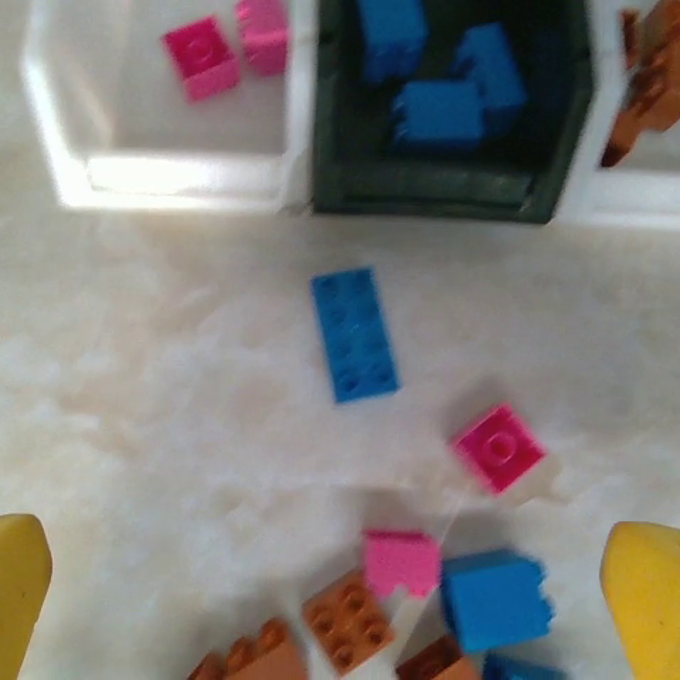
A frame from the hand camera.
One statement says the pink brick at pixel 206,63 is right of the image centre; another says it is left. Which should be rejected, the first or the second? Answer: the first
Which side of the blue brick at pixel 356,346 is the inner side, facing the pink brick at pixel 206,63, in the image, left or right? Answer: left
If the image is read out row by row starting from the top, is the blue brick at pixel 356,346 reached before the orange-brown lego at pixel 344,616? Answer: yes
